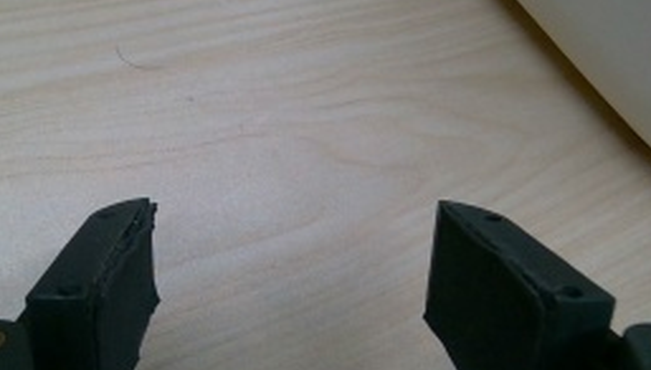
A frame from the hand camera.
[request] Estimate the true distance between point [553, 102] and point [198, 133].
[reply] Estimated: 10.8 centimeters.
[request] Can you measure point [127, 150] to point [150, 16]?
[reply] ~4.7 centimeters
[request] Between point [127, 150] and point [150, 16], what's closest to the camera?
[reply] Pretty sure it's point [127, 150].
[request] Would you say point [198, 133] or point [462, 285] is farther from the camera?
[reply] My answer is point [198, 133].
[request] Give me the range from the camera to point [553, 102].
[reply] 17.9 centimeters or so.
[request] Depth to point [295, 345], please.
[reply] About 11.8 centimeters from the camera.
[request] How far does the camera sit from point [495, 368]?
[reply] Point [495, 368] sits about 8.3 centimeters away.
